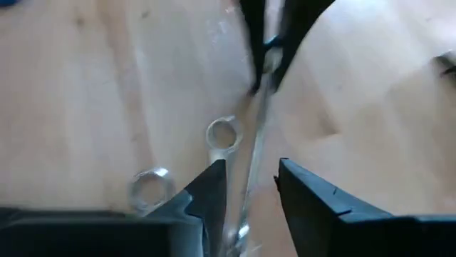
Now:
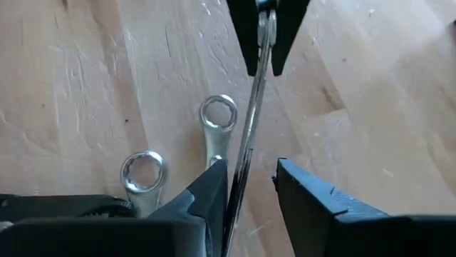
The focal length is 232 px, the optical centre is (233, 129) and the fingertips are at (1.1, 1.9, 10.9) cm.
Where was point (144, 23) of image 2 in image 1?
[155, 47]
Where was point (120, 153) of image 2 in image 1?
[127, 171]
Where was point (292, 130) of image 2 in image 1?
[290, 153]
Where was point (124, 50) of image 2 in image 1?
[136, 70]
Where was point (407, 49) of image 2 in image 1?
[395, 80]
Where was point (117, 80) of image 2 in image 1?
[127, 99]
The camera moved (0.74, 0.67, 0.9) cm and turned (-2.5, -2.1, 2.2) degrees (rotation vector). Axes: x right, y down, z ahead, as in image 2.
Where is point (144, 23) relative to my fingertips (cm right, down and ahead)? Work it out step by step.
Match in image 1: (155, 47)
Lens distortion: small
With the camera's turn undone = (155, 47) rotated by (2.5, 2.1, -2.2) degrees = (160, 39)
Parallax in x = 160 − 144 = 16 px
Pixels from centre = 160 − 233 = -73 px
Depth = (focal length × move right − pixels from centre × move ahead) ÷ parallax = (232 × 0.74 − (-73) × 0.9) ÷ 16 = (171.68 − (-65.7)) ÷ 16 = 237.38 ÷ 16 = 14.8 cm
Right of the camera = (x − centre x) × depth ÷ focal length = (144 − 233) × 14.8 ÷ 232 = -5.7 cm
Down from the camera = (y − centre y) × depth ÷ focal length = (23 − 129) × 14.8 ÷ 232 = -6.8 cm
Offset = (right, down, depth) − fingertips = (-5.7, -6.8, 14.8) − (1.1, 1.9, 10.9) = (-6.8, -8.7, 3.9) cm
Between the fingers? no
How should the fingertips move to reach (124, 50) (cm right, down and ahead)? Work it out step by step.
Match in image 1: (136, 70)
Lens distortion: small
With the camera's turn undone = (136, 70) rotated by (2.5, 2.1, -2.2) degrees = (142, 64)
Parallax in x = 142 − 124 = 18 px
Pixels from centre = 142 − 233 = -91 px
Depth = (focal length × move right − pixels from centre × move ahead) ÷ parallax = (232 × 0.74 − (-91) × 0.9) ÷ 18 = (171.68 − (-81.9)) ÷ 18 = 253.58 ÷ 18 = 14.1 cm
Right of the camera = (x − centre x) × depth ÷ focal length = (124 − 233) × 14.1 ÷ 232 = -6.6 cm
Down from the camera = (y − centre y) × depth ÷ focal length = (50 − 129) × 14.1 ÷ 232 = -4.8 cm
Offset = (right, down, depth) − fingertips = (-6.6, -4.8, 14.1) − (1.1, 1.9, 10.9) = (-7.7, -6.7, 3.2) cm
Between the fingers? no
